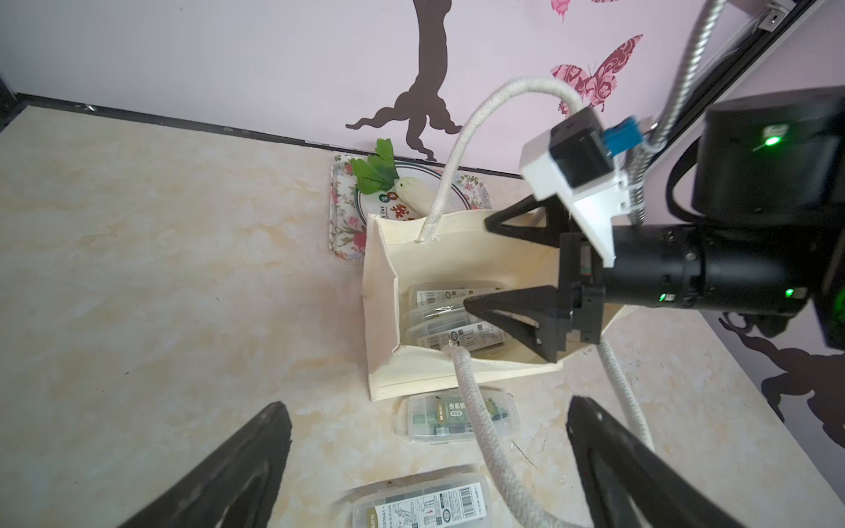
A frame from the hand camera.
What's the approach distance from the fingertips to the plate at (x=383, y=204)? (Unit: centimetres) No need to be exact. Answer: 40 cm
How far do I shift left or right to line up with the plate? (Unit: centimetres) No need to be exact. Answer: left: 7 cm
